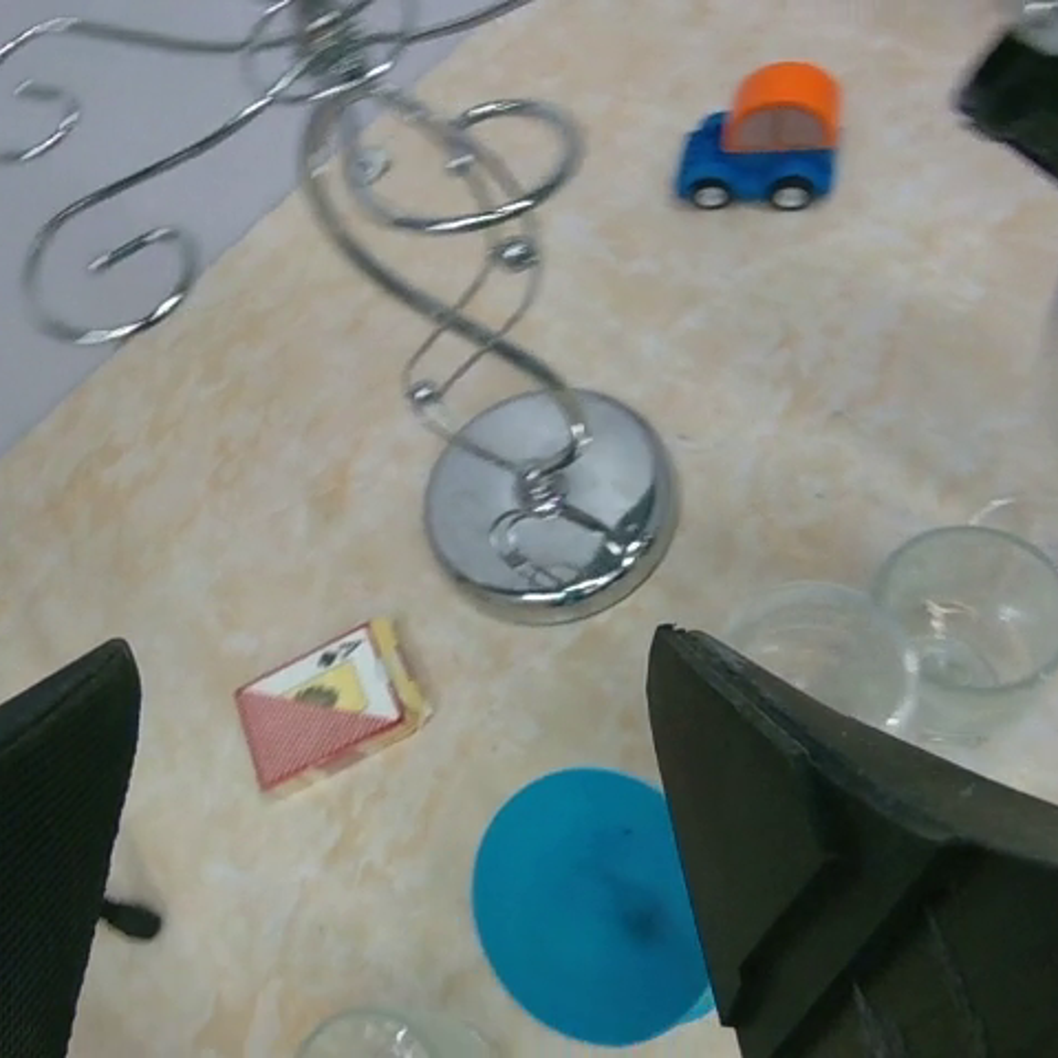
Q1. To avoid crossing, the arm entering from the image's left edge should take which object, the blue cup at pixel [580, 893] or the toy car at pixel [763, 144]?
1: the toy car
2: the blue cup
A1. 2

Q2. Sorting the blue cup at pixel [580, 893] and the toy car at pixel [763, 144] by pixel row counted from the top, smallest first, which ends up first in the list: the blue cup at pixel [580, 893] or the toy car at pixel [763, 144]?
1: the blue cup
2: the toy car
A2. 2

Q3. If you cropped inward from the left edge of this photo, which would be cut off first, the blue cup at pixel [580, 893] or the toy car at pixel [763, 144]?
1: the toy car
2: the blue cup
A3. 2

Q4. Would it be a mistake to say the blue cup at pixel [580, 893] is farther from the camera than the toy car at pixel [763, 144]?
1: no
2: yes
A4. 2

